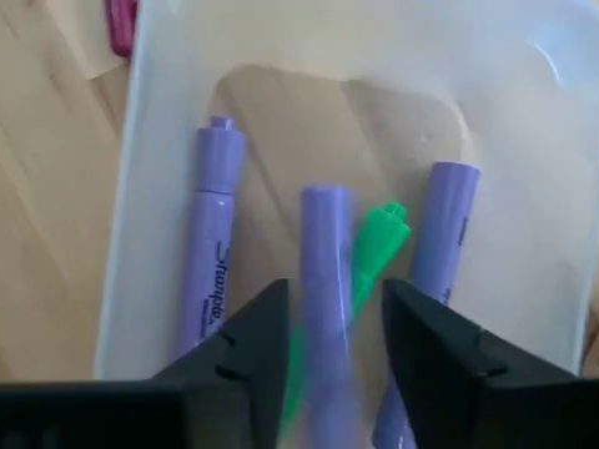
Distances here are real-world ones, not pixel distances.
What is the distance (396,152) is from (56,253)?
0.141 metres

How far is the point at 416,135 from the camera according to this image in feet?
0.556

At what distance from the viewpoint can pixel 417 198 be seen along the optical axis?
0.170 meters

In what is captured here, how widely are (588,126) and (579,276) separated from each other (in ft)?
0.218

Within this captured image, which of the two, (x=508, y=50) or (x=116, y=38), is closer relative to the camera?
(x=116, y=38)

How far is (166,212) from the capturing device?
16.0 centimetres

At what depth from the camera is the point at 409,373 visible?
0.276ft

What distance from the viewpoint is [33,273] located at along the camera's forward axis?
0.156m

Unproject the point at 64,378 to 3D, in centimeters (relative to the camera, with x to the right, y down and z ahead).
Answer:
(-9.2, 6.0, 15.7)

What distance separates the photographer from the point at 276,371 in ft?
0.258

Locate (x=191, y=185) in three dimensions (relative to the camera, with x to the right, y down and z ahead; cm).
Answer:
(-4.3, -1.6, 16.1)

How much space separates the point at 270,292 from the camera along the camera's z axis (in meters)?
0.094

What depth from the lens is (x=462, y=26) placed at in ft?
0.562

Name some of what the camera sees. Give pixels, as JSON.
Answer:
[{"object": "purple marker", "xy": [326, 245]}, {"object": "clear bin", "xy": [594, 74]}]

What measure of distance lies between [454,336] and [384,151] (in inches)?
4.33

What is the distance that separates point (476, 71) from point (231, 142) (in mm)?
109

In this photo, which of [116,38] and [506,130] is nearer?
[116,38]
